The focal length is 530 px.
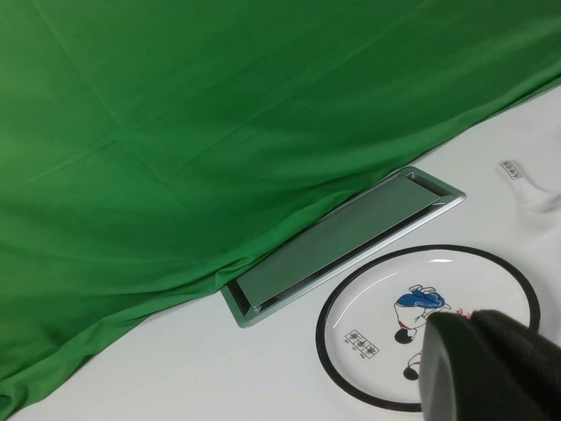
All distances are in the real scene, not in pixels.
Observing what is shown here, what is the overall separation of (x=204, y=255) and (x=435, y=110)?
14.12 inches

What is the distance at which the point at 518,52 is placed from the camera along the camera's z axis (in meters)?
0.722

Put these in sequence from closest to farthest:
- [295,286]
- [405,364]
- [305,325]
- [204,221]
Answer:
[405,364]
[305,325]
[295,286]
[204,221]

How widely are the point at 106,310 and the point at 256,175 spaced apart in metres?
0.250

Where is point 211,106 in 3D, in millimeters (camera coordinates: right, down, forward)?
(-79, -119, 603)

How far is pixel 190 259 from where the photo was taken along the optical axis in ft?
2.155

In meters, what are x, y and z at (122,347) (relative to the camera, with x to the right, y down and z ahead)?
(-0.189, 0.164, 0.625)

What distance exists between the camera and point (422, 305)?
0.499 meters

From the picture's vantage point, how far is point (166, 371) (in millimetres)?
563

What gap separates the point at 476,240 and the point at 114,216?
1.314ft

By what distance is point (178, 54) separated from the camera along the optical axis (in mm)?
570

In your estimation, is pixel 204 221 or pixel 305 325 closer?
pixel 305 325

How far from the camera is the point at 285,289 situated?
0.598 metres

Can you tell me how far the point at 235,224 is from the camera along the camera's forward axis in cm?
66.4

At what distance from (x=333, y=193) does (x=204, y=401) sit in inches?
12.23

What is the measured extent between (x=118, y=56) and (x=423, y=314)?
402 mm

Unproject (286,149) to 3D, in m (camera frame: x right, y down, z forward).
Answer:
(0.007, -0.075, 0.652)

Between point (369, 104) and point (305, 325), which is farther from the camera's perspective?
point (369, 104)

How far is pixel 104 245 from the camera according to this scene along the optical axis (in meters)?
0.619

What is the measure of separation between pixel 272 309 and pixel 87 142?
274mm

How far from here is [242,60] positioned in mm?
595

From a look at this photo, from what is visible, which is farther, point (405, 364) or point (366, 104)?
point (366, 104)

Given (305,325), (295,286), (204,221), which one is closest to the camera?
(305,325)
